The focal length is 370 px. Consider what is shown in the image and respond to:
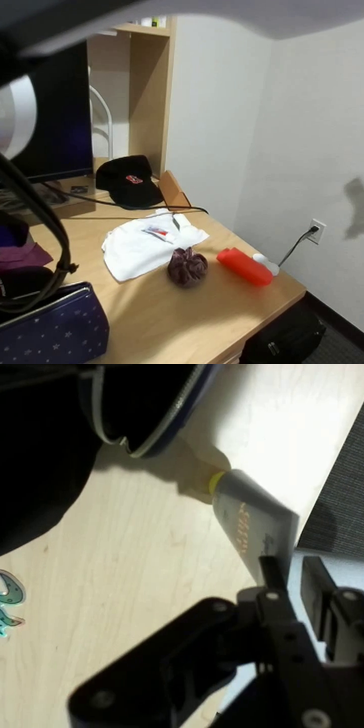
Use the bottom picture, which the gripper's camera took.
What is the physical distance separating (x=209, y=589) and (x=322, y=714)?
24.0 centimetres

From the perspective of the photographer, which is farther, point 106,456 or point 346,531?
point 346,531

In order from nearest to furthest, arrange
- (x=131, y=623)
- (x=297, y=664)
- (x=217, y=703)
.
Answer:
1. (x=297, y=664)
2. (x=131, y=623)
3. (x=217, y=703)

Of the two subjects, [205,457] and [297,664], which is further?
[205,457]

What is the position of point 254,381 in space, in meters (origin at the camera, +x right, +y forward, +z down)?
(0.048, 0.240, -0.108)

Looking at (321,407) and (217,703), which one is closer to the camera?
(321,407)

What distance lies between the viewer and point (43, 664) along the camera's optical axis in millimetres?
335

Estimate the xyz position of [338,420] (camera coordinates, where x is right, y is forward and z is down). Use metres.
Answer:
(0.110, 0.251, -0.089)

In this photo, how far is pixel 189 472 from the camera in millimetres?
265

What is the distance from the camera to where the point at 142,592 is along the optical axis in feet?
1.01

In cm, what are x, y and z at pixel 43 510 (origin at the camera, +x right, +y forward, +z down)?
(-7.8, 22.2, -2.0)

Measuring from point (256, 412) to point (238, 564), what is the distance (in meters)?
0.12

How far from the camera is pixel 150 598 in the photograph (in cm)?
31.0

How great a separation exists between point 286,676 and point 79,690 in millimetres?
47

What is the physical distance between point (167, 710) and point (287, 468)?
0.714 feet

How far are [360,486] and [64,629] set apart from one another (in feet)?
3.26

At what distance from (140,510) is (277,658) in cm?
20.3

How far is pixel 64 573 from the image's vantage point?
29.7cm

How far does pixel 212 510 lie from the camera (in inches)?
10.90

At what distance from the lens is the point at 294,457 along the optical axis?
0.26 meters

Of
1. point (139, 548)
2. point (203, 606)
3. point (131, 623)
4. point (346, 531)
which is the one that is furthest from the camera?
point (346, 531)

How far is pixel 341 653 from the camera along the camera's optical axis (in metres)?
0.12

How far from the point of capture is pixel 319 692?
73 mm
